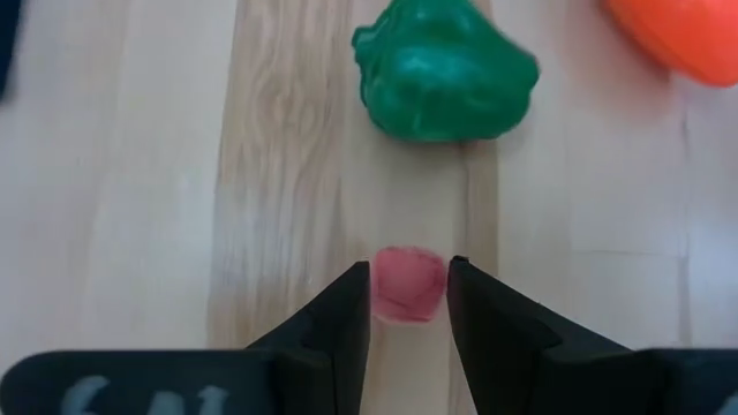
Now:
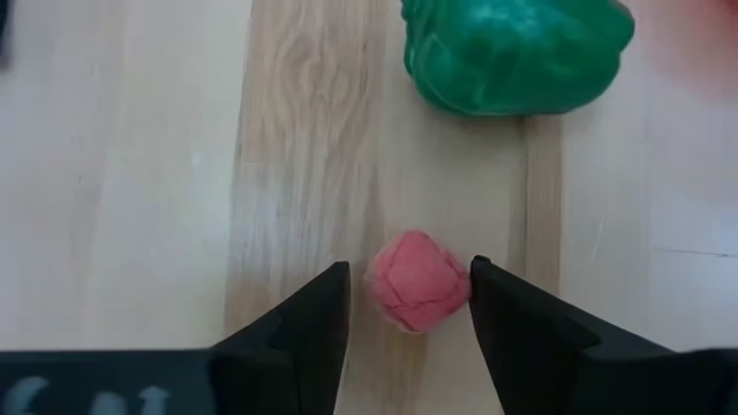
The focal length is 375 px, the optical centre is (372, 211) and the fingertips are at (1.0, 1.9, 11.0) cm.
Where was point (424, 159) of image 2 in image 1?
[380, 178]
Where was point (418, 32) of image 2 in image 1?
[368, 74]
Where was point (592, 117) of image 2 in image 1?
[520, 139]
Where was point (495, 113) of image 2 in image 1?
[434, 139]
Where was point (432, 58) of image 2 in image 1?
[379, 96]
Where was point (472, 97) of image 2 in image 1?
[411, 128]
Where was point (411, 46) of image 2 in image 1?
[364, 84]
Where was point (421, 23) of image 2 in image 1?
[370, 67]
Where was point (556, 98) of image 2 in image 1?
[480, 128]
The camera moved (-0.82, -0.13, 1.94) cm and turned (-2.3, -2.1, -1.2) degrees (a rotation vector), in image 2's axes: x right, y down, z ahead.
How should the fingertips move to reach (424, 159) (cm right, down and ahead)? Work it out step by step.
In image 1: (380, 178)
Lens distortion: small
Corrected for the turn = (380, 178) rotated by (2.3, 2.1, 1.2) degrees = (395, 163)
Disparity in x = 395 - 424 = -29 px
Pixels from centre = 395 - 372 = 23 px
Depth = (focal length · move right - pixels from centre · move ahead) / disparity = (375 · (-0.82) - 23 · 1.94) / (-29) = (-307.5 - 44.62) / (-29) = -352.12 / (-29) = 12.1 cm
Right of the camera = (x - centre x) · depth / focal length = (424 - 372) · 12.1 / 375 = 1.7 cm
Down from the camera = (y - centre y) · depth / focal length = (159 - 211) · 12.1 / 375 = -1.7 cm
From the fingertips = (right, down, depth) - fingertips = (1.7, -1.7, 12.1) - (1.0, 1.9, 11.0) = (0.7, -3.6, 1.1) cm
Is that point where the fingertips would close? no
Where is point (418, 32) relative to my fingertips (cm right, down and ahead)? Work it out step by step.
In image 1: (368, 74)
Lens distortion: small
Corrected for the turn = (368, 74) rotated by (2.3, 2.1, 1.2) degrees = (385, 57)
Disparity in x = 385 - 418 = -33 px
Pixels from centre = 385 - 372 = 13 px
Depth = (focal length · move right - pixels from centre · move ahead) / disparity = (375 · (-0.82) - 13 · 1.94) / (-33) = (-307.5 - 25.22) / (-33) = -332.72 / (-33) = 10.1 cm
Right of the camera = (x - centre x) · depth / focal length = (418 - 372) · 10.1 / 375 = 1.2 cm
Down from the camera = (y - centre y) · depth / focal length = (32 - 211) · 10.1 / 375 = -4.8 cm
From the fingertips = (right, down, depth) - fingertips = (1.2, -4.8, 10.1) - (1.0, 1.9, 11.0) = (0.2, -6.7, -0.9) cm
Is that point where the fingertips would close? no
